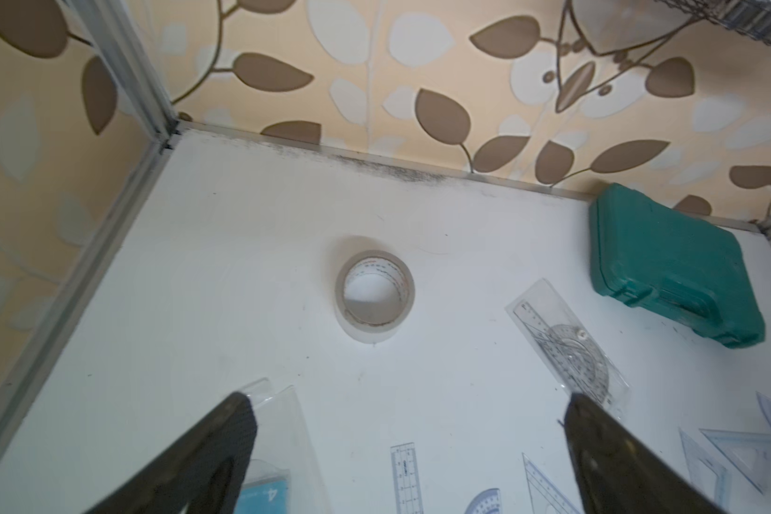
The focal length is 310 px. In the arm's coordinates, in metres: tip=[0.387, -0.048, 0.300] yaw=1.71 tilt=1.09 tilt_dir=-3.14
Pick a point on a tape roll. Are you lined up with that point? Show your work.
Tape roll: pixel (374, 311)
Spot straight below the gripper: (342, 448)
Offset right in the picture ≈ 0.026 m
Offset up in the picture ≈ 0.139 m
Picture right, in the arm's axes = (cos(yaw), sin(yaw)) = (cos(1.71), sin(1.71)) = (-0.139, 0.990)
Picture up, in the arm's axes = (-sin(yaw), cos(yaw)) = (-0.990, -0.139)
Move = offset right · picture right + offset up · picture up = 0.026 · (-0.139, 0.990) + 0.139 · (-0.990, -0.139) = (-0.141, 0.006) m
Target = tip + move = (0.387, -0.048) + (-0.141, 0.006) = (0.246, -0.042) m
Distance to move = √((-0.141)² + 0.006²) = 0.141 m
Lined up (within 0.02 m)? 0.141 ≥ 0.02, so no
